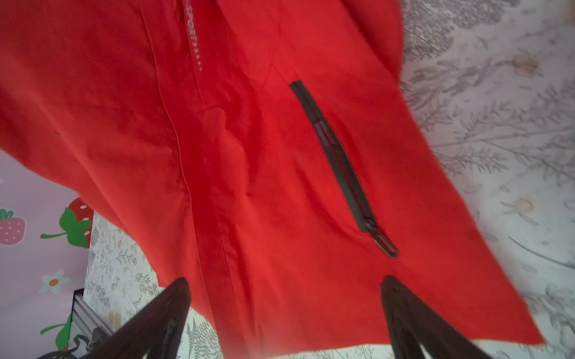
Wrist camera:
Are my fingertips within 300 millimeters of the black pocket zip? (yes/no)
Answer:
Yes.
